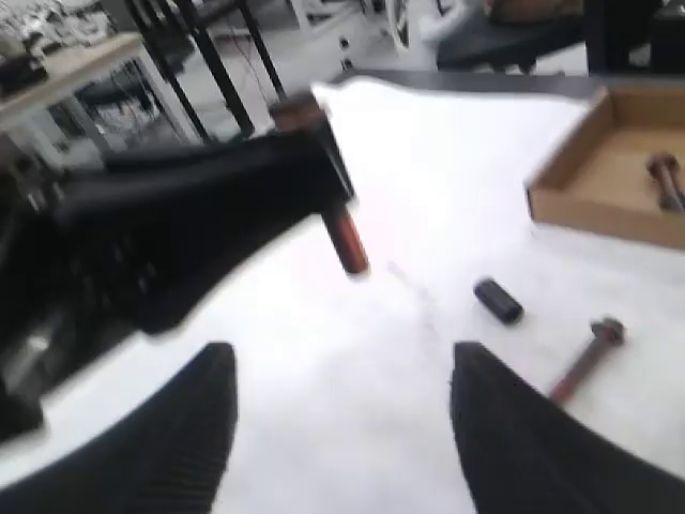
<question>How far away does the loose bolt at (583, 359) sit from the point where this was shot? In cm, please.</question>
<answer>Maybe 30.3 centimeters.</answer>
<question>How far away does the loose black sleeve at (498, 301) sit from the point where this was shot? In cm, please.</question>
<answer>Maybe 34.9 centimeters.</answer>
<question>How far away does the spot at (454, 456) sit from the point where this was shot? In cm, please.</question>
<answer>Maybe 29.4 centimeters.</answer>
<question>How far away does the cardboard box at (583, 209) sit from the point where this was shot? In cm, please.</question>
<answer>Maybe 37.5 centimeters.</answer>
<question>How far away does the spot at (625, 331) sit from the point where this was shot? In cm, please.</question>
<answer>Maybe 31.9 centimeters.</answer>
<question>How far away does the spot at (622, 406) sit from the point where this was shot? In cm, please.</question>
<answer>Maybe 28.5 centimeters.</answer>
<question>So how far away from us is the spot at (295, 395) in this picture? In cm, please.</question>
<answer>I'd estimate 36.2 centimeters.</answer>
